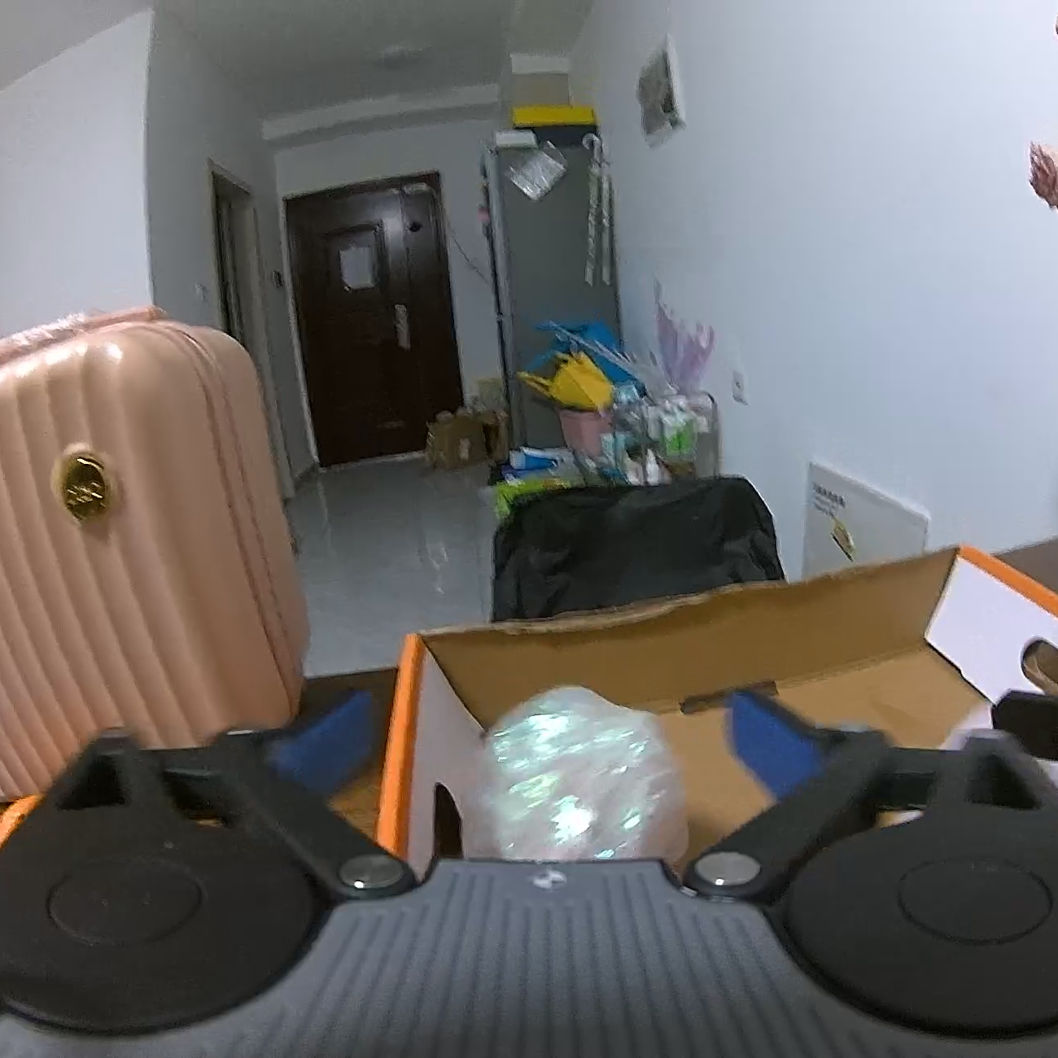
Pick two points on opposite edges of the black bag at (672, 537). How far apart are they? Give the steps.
Real size: about 49.4 cm
Opposite edges: (493, 561), (774, 525)
Size in pixels = sqrt((774 - 493)^2 + (561 - 525)^2) = 283 px
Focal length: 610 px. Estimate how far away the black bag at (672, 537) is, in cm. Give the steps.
Distance from the camera = focal length * real size / size in pixels = 610 * 49.4 / 283 = 106.5 cm
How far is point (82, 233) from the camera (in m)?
1.683
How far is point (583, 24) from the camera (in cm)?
223.5
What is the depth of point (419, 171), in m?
3.722
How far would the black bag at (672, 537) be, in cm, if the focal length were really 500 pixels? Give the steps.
Distance from the camera = focal length * real size / size in pixels = 500 * 49.4 / 283 = 87.3 cm
